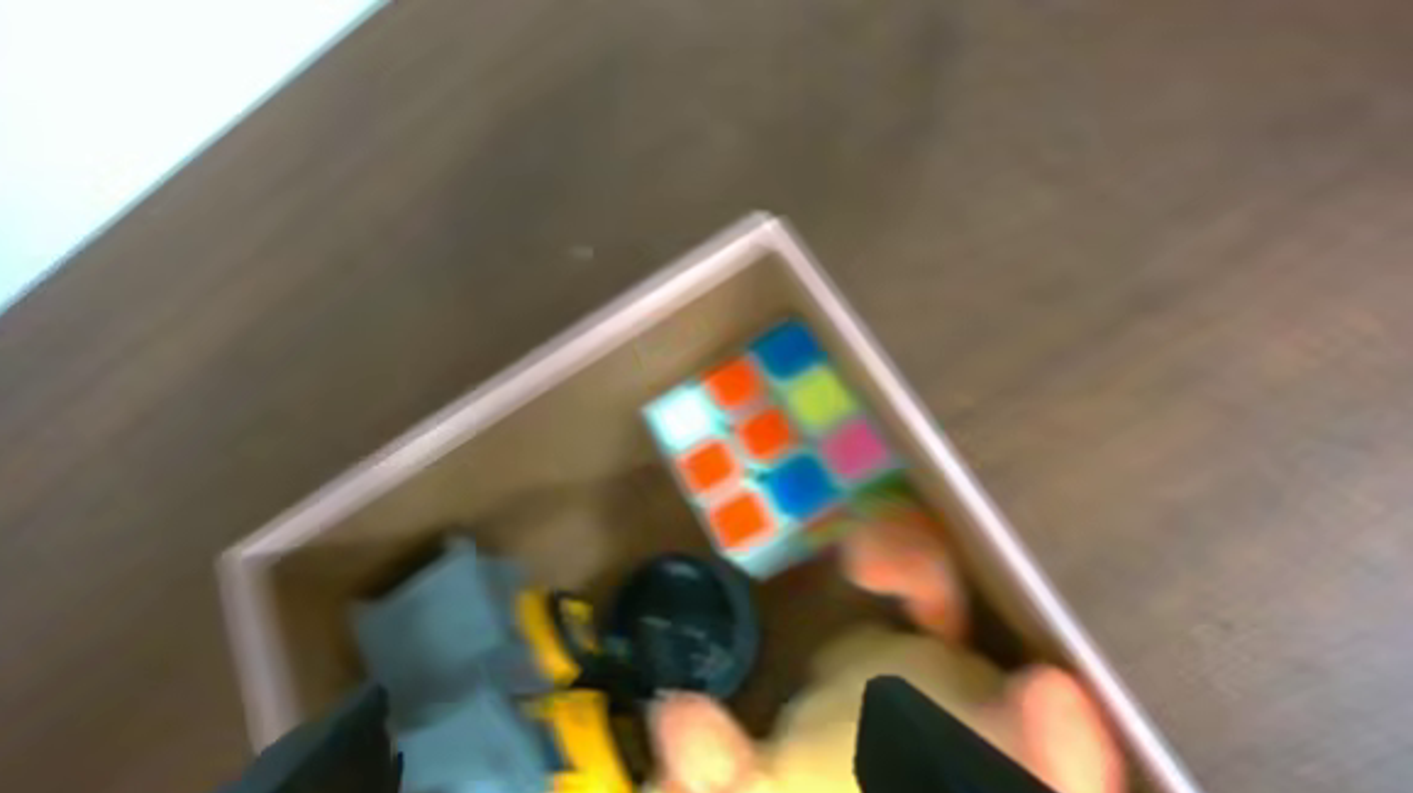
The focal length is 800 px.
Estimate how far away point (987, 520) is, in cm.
16.4
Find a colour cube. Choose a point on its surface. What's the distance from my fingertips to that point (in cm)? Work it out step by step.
Where the fingertips would meet: at (627, 721), depth ≈ 9.5 cm
Colour cube: at (769, 440), depth ≈ 23.4 cm
Ahead = object depth − fingertip depth = 23.4 − 9.5 = 13.9 cm
Right of the fingertips ≈ 4.1 cm
Down from the fingertips ≈ -3.4 cm
Distance = √(ahead² + right² + down²) = √(13.9² + 4.1² + (-3.4)²) = 14.9 cm
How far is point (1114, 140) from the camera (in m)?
0.29
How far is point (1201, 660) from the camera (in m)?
0.23
